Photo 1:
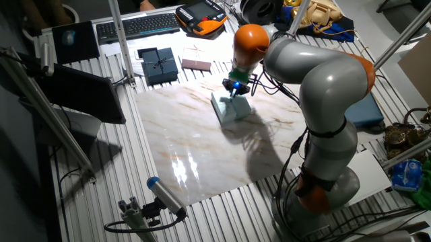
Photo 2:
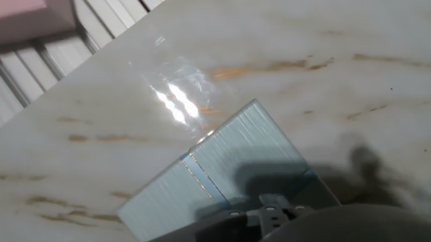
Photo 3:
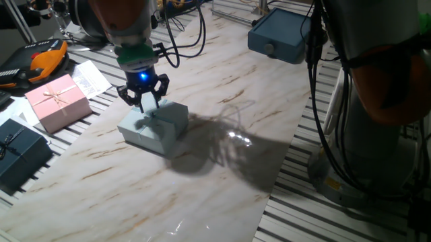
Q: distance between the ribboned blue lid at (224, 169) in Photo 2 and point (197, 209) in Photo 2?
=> 4cm.
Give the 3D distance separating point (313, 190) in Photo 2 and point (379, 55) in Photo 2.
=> 17cm.
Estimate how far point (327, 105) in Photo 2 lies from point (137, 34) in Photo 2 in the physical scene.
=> 21cm.
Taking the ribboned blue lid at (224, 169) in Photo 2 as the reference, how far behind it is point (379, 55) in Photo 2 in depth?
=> 8cm.
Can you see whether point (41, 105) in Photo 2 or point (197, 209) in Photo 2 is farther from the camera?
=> Point (41, 105) in Photo 2.
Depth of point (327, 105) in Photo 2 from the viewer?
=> 36cm.
